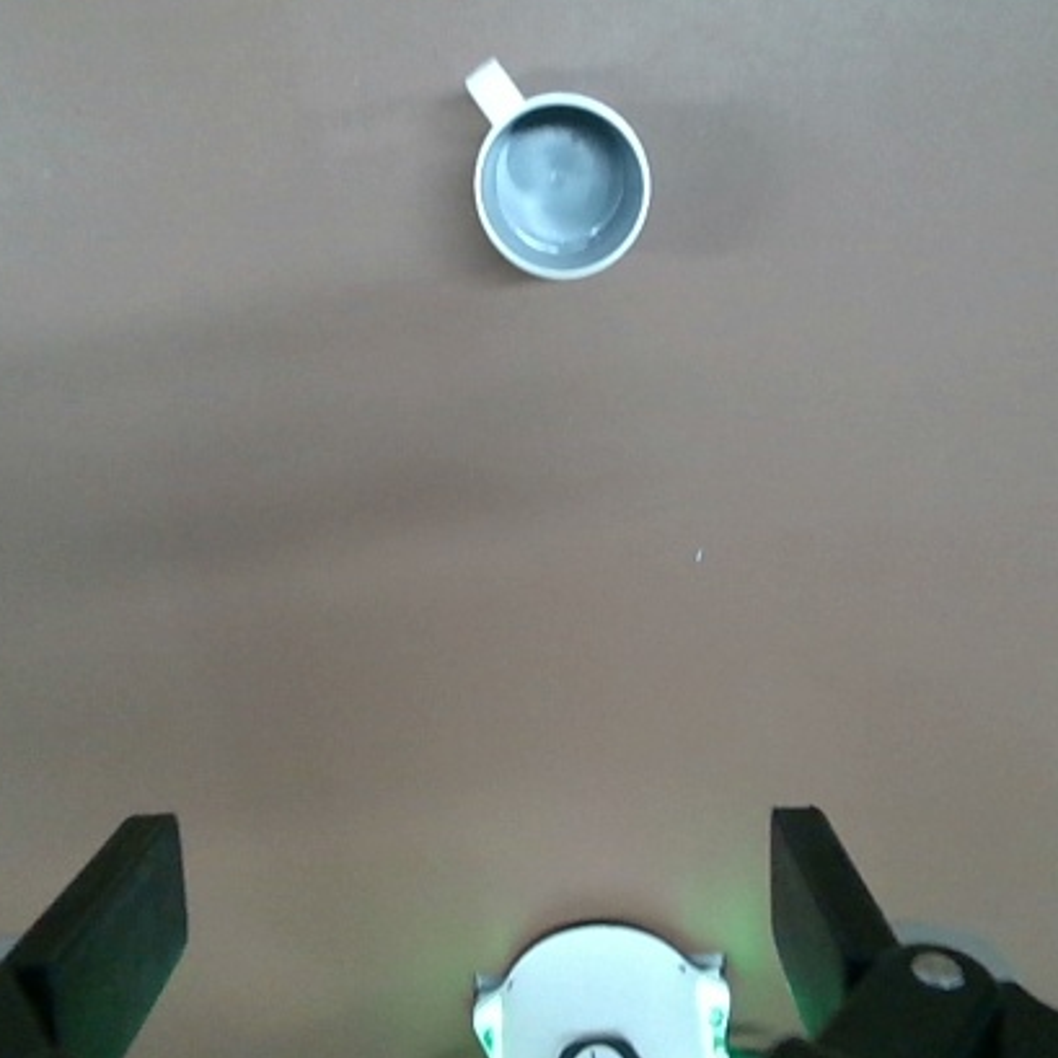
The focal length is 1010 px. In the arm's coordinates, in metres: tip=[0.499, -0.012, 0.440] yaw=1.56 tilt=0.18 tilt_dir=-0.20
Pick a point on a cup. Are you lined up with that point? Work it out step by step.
Cup: at (560, 184)
Going straight down, the gripper lands at: (544, 346)
Gap right in the picture ~ 0.010 m
Gap up in the picture ~ 0.092 m
Picture right, in the arm's axes = (cos(yaw), sin(yaw)) = (cos(1.56), sin(1.56)) = (0.011, 1.000)
Picture up, in the arm's axes = (-sin(yaw), cos(yaw)) = (-1.000, 0.011)
Move = gap right * picture right + gap up * picture up = 0.010 * (0.011, 1.000) + 0.092 * (-1.000, 0.011) = (-0.092, 0.011) m
Target = tip + move = (0.499, -0.012) + (-0.092, 0.011) = (0.407, -0.001) m
Distance to move = sqrt((-0.092)**2 + 0.011**2) = 0.093 m
Lined up (within 0.02 m)? 0.093 >= 0.02, so no
